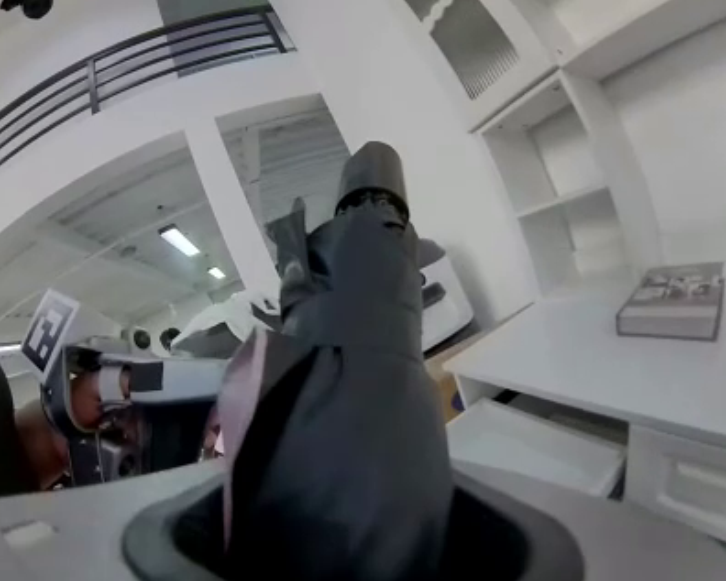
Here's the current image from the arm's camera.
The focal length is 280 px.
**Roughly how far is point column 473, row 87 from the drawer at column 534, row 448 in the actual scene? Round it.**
The distance separating point column 473, row 87 and the drawer at column 534, row 448 is roughly 88 cm.

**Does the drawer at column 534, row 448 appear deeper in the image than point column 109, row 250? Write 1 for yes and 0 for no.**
0

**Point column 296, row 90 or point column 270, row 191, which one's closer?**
Looking at point column 270, row 191 and point column 296, row 90, what sits nearer the lens is point column 296, row 90.

